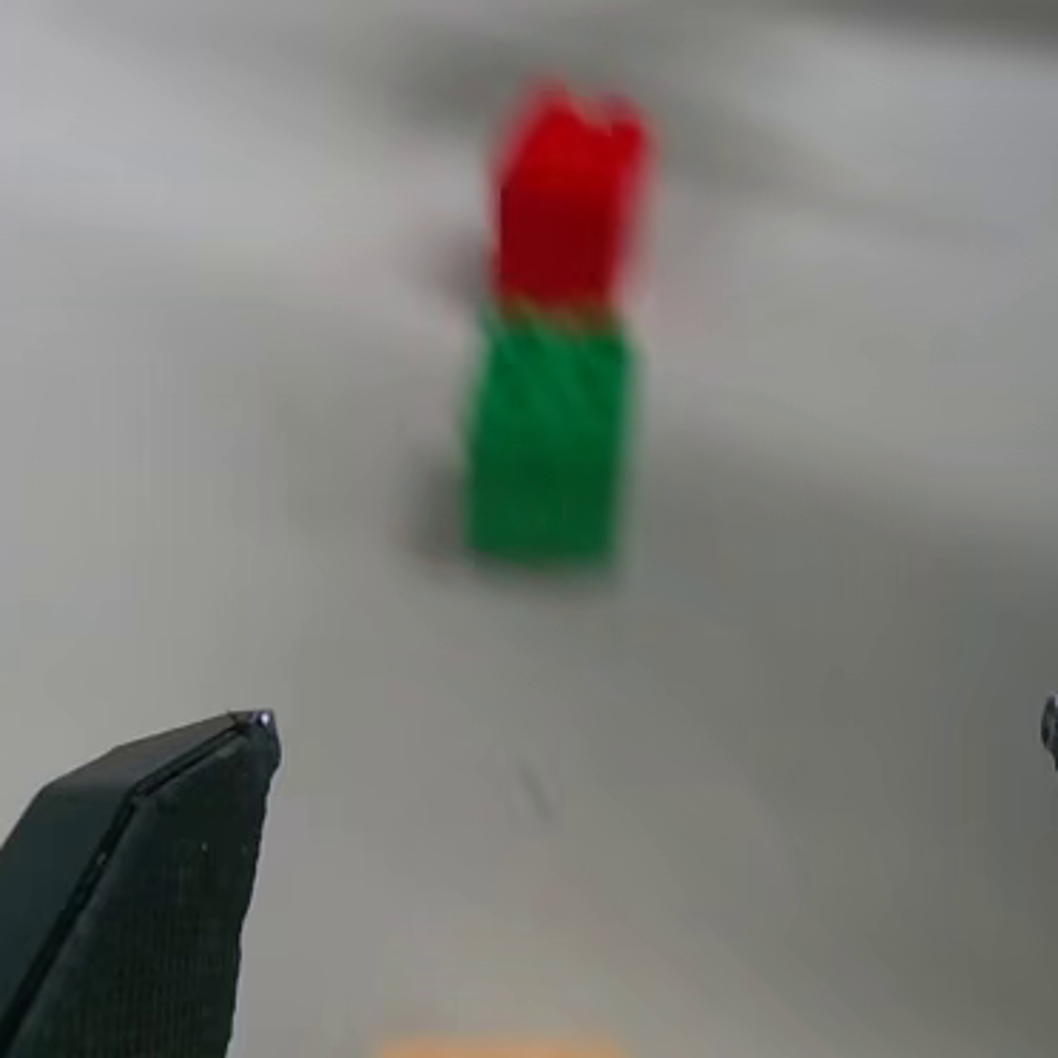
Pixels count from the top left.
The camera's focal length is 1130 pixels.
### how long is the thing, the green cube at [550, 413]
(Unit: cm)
Roughly 5cm at its longest.

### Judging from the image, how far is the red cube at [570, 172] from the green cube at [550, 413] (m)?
That's roughly 0.06m.

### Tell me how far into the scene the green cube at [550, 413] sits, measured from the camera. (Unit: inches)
Close to 8in.

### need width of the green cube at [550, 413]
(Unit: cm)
Looks like 3cm.

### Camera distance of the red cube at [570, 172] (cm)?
Its depth is about 23cm.

